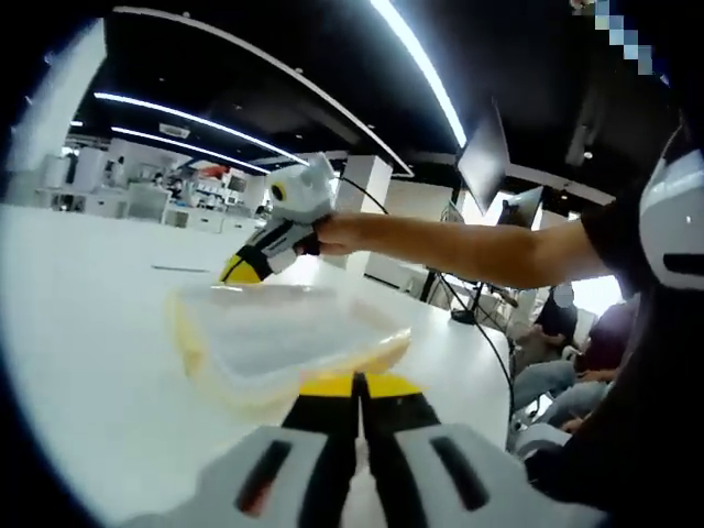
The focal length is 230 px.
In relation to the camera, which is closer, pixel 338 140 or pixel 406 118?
pixel 406 118

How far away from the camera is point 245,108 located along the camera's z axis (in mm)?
3096

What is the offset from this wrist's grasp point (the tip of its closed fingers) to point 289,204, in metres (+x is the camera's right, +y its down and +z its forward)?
(-0.077, -0.122, 0.139)

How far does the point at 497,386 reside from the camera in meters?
0.27

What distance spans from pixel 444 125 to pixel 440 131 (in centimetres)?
19.5

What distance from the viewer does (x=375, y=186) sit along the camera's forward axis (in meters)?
4.72

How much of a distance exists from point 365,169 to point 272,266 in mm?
4751

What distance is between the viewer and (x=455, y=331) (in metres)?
0.51

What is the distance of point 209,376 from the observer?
8.5 cm

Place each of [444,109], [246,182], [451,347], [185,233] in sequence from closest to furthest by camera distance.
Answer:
[451,347] < [185,233] < [444,109] < [246,182]

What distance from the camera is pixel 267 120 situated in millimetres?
3586

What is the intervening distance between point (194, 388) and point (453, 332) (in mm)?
524

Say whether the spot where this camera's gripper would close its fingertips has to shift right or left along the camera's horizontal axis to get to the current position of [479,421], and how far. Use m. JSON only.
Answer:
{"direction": "right", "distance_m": 0.140}

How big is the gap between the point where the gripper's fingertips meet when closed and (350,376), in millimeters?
22

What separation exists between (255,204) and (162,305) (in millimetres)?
5730

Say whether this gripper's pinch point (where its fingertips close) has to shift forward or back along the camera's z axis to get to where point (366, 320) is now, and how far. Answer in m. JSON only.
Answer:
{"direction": "forward", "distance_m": 0.141}

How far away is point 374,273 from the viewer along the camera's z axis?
213.41 inches

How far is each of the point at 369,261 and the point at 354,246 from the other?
519.1 centimetres

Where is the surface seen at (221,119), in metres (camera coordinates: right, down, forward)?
(-2.760, -2.961, 3.468)

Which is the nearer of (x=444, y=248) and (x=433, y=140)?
(x=444, y=248)

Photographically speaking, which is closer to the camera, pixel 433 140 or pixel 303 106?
pixel 303 106

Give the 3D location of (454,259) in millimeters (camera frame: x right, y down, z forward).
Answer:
(131, -6, 289)

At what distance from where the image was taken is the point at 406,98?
2456 mm

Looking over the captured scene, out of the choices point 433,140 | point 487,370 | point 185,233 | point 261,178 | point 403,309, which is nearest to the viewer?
point 487,370

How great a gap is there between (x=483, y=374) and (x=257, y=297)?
353 millimetres

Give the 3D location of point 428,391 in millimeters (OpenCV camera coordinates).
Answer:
(89, 156, 244)

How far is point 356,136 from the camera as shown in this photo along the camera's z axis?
392.1cm
